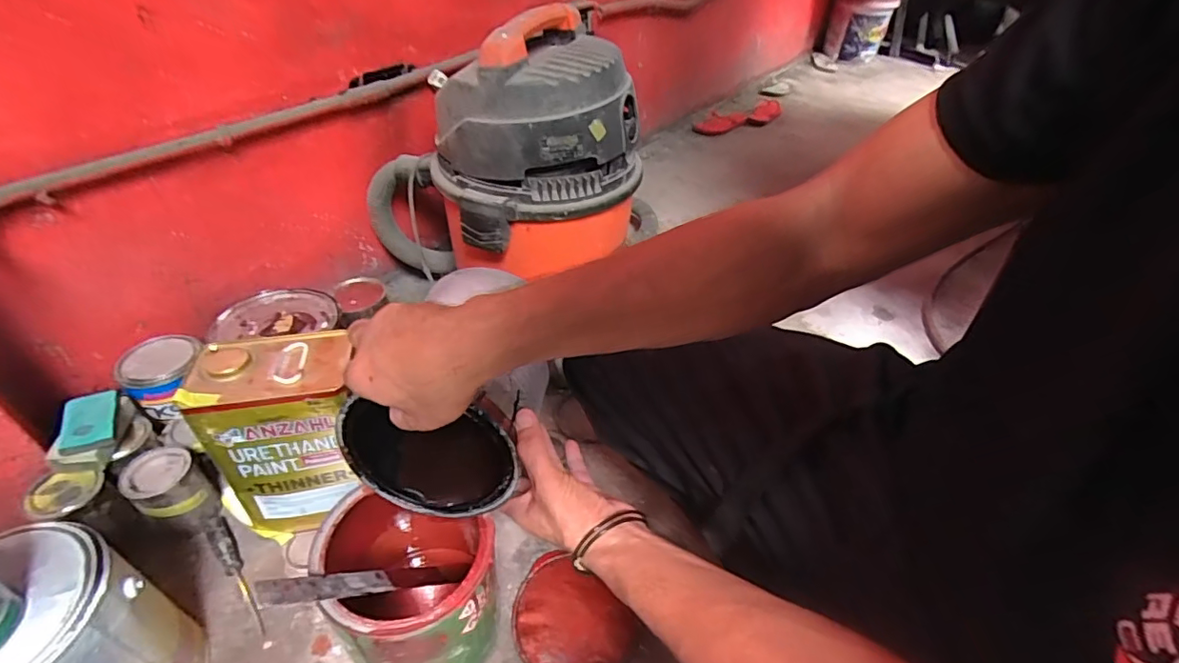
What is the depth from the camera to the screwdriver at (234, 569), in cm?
66.8
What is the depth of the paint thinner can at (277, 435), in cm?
66.4
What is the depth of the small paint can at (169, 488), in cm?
69.5
